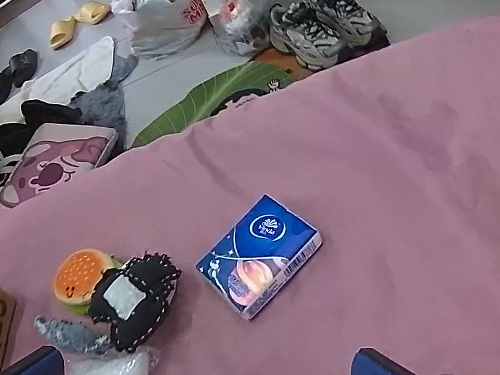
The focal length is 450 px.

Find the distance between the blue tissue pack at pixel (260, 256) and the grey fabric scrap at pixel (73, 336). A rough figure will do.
13 centimeters

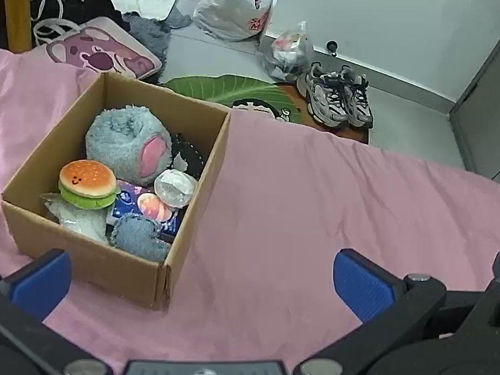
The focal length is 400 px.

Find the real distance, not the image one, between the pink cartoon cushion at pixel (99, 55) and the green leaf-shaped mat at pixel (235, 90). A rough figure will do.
45 centimeters

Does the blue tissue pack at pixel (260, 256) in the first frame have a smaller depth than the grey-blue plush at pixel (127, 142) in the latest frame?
Yes

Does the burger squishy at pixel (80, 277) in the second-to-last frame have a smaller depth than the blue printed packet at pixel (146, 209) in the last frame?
Yes

